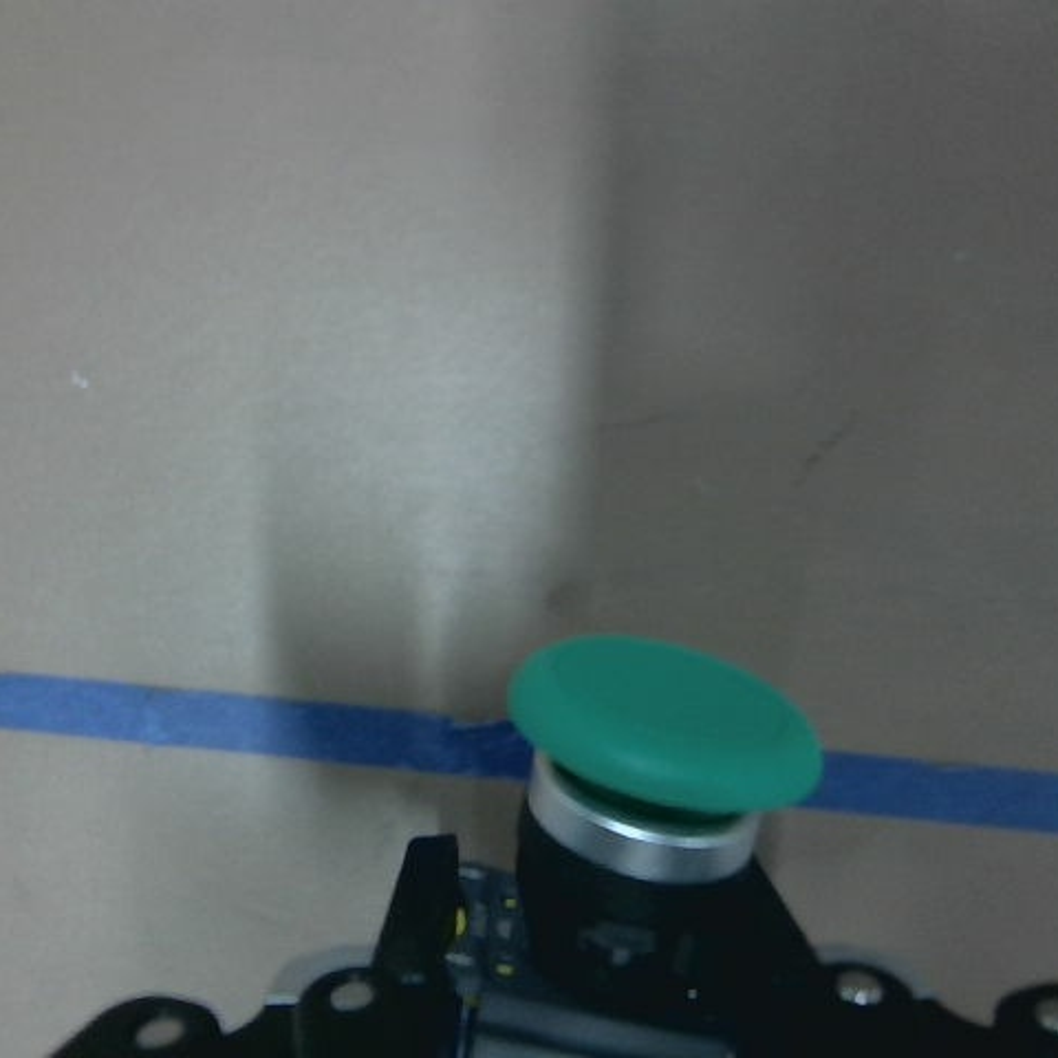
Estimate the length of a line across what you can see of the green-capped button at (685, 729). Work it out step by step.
Physical size ≈ 4.1 cm
Edges: (512, 683), (820, 765)
Size in pixels = √((820 − 512)² + (765 − 683)²) = 319 px
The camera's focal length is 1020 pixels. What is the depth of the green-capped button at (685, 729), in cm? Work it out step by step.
Distance = focal length × physical size / size in pixels = 1020 × 4.1 / 319 = 13.1 cm
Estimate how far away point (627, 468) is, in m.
0.15
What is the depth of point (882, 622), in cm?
15.5
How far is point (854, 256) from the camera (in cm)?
14.5
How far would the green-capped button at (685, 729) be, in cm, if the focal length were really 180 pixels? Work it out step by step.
Distance = focal length × physical size / size in pixels = 180 × 4.1 / 319 = 2.3 cm
